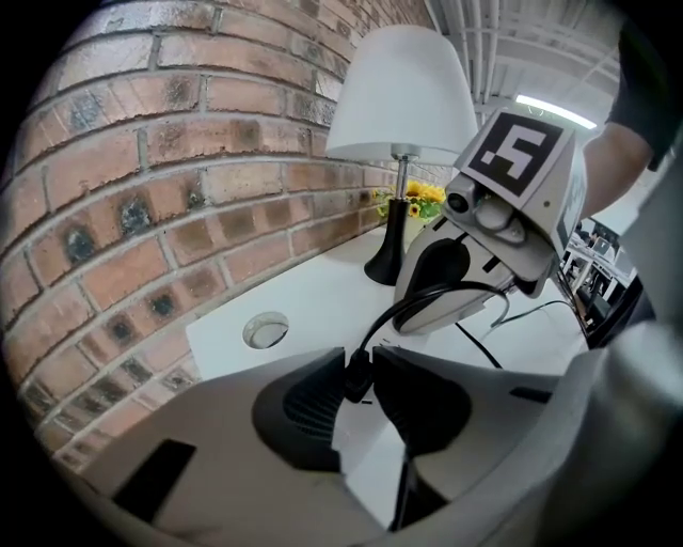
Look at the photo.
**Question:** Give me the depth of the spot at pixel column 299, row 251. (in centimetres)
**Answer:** 30.5

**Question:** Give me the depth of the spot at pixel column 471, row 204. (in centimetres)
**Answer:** 9.4

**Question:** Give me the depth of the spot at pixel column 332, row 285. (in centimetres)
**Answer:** 25.7

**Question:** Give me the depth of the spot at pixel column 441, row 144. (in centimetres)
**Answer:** 10.7

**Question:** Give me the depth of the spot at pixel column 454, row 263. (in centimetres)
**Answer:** 12.3

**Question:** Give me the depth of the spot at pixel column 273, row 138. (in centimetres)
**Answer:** 18.4

